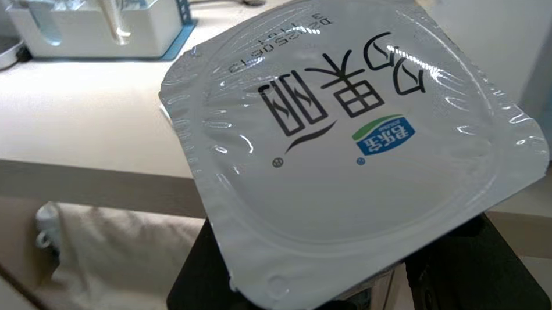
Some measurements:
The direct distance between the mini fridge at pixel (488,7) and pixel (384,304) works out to 50.1 centimetres.
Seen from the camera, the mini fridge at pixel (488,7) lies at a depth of 44.5 centimetres.
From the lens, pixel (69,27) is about 74.0 centimetres away.
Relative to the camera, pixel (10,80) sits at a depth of 74.4 centimetres.
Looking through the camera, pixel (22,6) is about 74.3 centimetres away.
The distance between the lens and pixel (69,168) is 55.3 centimetres.
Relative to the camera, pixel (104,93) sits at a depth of 68.8 centimetres.
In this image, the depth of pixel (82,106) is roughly 66.0 centimetres.
